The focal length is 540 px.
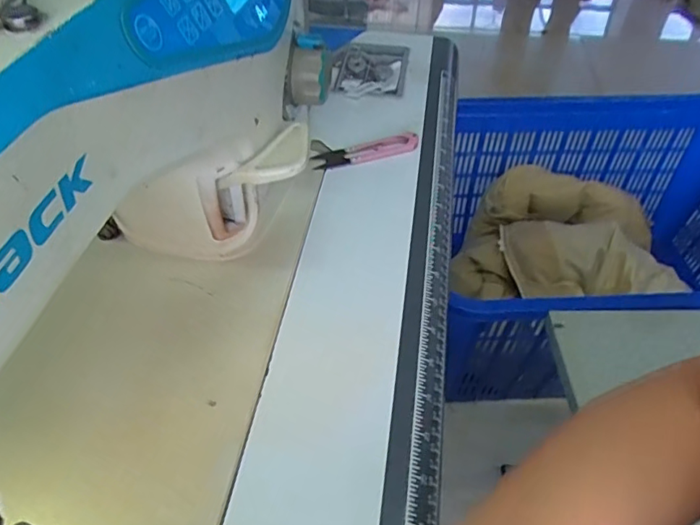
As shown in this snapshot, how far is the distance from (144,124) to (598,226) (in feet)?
3.258

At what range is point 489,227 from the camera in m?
1.227

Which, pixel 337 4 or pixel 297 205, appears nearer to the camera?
pixel 297 205

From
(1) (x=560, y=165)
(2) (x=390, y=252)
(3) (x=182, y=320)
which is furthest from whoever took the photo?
(1) (x=560, y=165)

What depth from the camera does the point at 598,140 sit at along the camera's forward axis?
3.739ft

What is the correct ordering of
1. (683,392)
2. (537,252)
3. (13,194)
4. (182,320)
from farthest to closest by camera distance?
(537,252), (182,320), (683,392), (13,194)

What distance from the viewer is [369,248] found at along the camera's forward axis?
0.425 m

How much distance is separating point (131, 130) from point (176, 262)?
0.194m

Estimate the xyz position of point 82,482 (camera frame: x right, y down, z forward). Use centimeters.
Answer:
(-14.7, 12.0, 29.3)

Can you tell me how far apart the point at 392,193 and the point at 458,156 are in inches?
31.34

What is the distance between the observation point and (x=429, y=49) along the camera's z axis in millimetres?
650

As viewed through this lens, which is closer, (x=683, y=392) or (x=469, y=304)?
(x=683, y=392)

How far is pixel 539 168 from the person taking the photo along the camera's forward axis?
1216mm

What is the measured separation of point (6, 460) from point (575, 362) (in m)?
0.603

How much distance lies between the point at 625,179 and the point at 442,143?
0.882 metres

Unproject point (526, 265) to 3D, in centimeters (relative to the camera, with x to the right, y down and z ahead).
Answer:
(34.6, 0.5, 105.0)

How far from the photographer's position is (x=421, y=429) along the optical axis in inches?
12.66

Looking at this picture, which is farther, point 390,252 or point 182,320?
point 390,252

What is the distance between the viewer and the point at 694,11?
5.621 feet

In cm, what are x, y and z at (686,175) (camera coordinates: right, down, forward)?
(73.4, -19.0, 116.9)

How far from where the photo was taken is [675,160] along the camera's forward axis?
1149mm

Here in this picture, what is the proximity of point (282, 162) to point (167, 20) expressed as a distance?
115 millimetres

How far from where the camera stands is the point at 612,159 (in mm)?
1172
